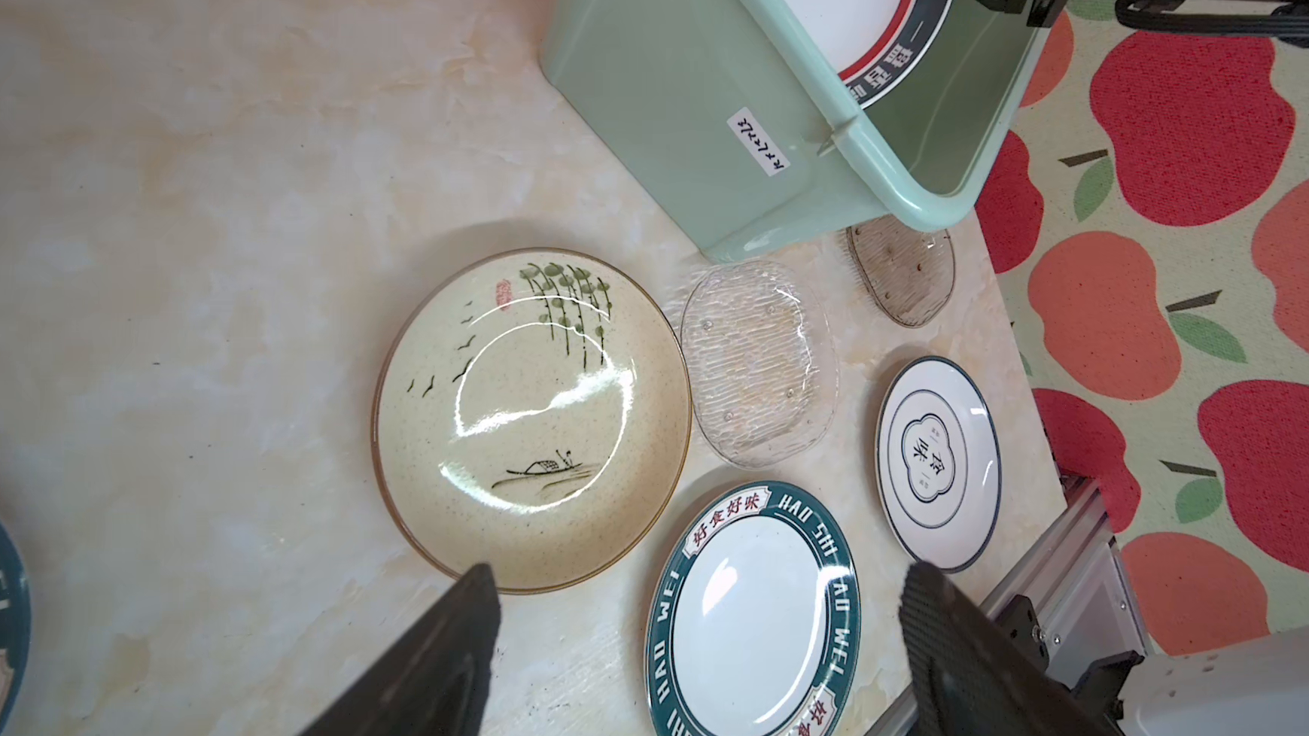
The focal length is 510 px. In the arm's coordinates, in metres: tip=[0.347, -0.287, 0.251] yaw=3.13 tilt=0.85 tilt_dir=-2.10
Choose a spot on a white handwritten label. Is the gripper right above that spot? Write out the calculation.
White handwritten label: pixel (741, 123)
Where the gripper would land: (498, 488)
Error right in the image ≈ 0.086 m
Error up in the image ≈ 0.175 m
Image right, in the arm's axes = (cos(yaw), sin(yaw)) = (cos(3.13), sin(3.13)) = (-1.000, 0.012)
Image up, in the arm's axes = (-sin(yaw), cos(yaw)) = (-0.012, -1.000)
Move = error right * image right + error up * image up = 0.086 * (-1.000, 0.012) + 0.175 * (-0.012, -1.000) = (-0.088, -0.174) m
Target = tip + move = (0.347, -0.287) + (-0.088, -0.174) = (0.259, -0.461) m
Distance to move = sqrt((-0.088)^2 + (-0.174)^2) = 0.195 m
Lined up (within 0.02 m)? 0.195 >= 0.02, so no
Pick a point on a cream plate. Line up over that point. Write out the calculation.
Cream plate: pixel (531, 409)
Where the gripper would land: (498, 488)
Error right in the image ≈ 0.015 m
Error up in the image ≈ 0.042 m
Image right, in the arm's axes = (cos(yaw), sin(yaw)) = (cos(3.13), sin(3.13)) = (-1.000, 0.012)
Image up, in the arm's axes = (-sin(yaw), cos(yaw)) = (-0.012, -1.000)
Move = error right * image right + error up * image up = 0.015 * (-1.000, 0.012) + 0.042 * (-0.012, -1.000) = (-0.016, -0.042) m
Target = tip + move = (0.347, -0.287) + (-0.016, -0.042) = (0.331, -0.329) m
Distance to move = sqrt((-0.016)^2 + (-0.042)^2) = 0.045 m
Lined up before moving (within 0.02 m)? 0.045 >= 0.02, so no
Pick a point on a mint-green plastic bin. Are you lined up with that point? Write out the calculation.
Mint-green plastic bin: pixel (677, 41)
Where the gripper would land: (498, 488)
Error right in the image ≈ 0.047 m
Error up in the image ≈ 0.206 m
Image right, in the arm's axes = (cos(yaw), sin(yaw)) = (cos(3.13), sin(3.13)) = (-1.000, 0.012)
Image up, in the arm's axes = (-sin(yaw), cos(yaw)) = (-0.012, -1.000)
Move = error right * image right + error up * image up = 0.047 * (-1.000, 0.012) + 0.206 * (-0.012, -1.000) = (-0.049, -0.205) m
Target = tip + move = (0.347, -0.287) + (-0.049, -0.205) = (0.298, -0.492) m
Distance to move = sqrt((-0.049)^2 + (-0.205)^2) = 0.211 m
Lined up (within 0.02 m)? 0.211 >= 0.02, so no
